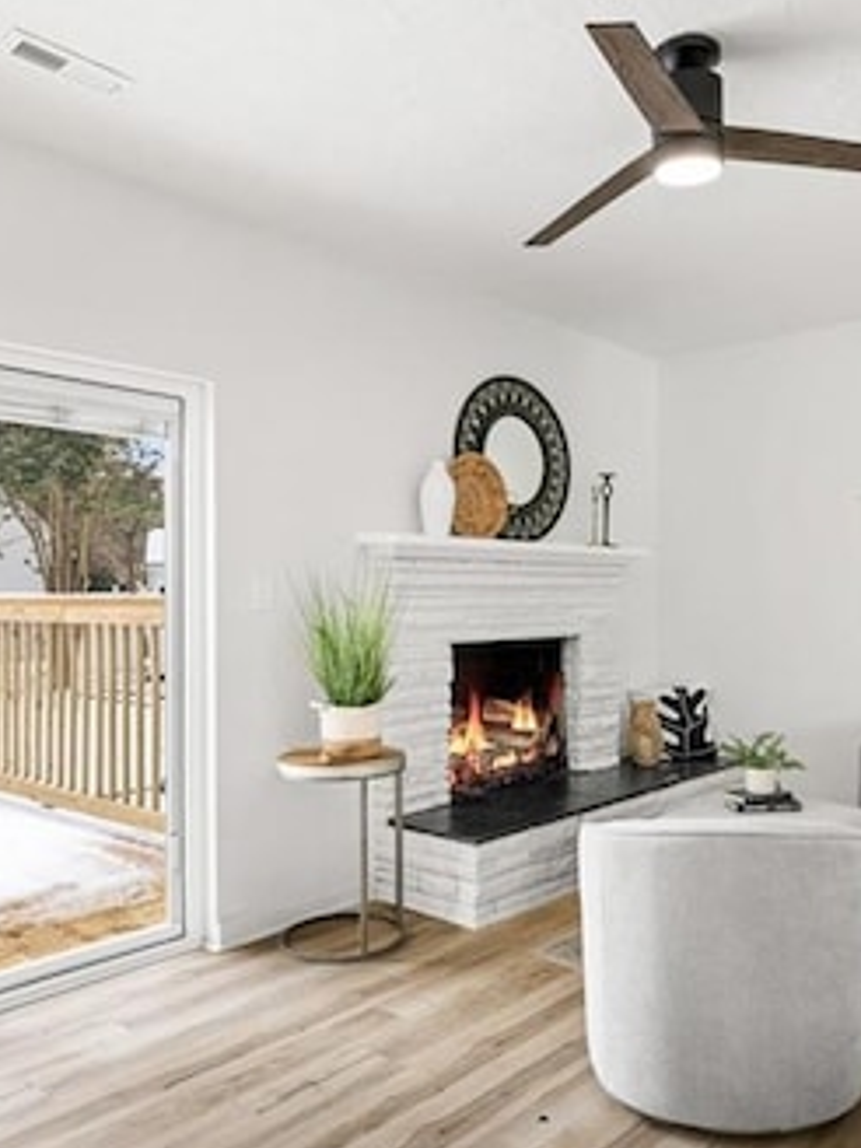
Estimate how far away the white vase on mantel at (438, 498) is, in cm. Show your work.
Edges: (436, 460), (436, 538)
Actual size: about 33.4 cm
Size in the image = 538 - 460 = 78 px
Focal length: about 970 px
Distance = focal length * actual size / size in the image = 970 * 33.4 / 78 = 415.4 cm
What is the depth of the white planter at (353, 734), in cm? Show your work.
Edges: (319, 732), (382, 732)
Actual size: about 22.1 cm
Size in the image = 382 - 319 = 63 px
Distance = focal length * actual size / size in the image = 970 * 22.1 / 63 = 340.3 cm
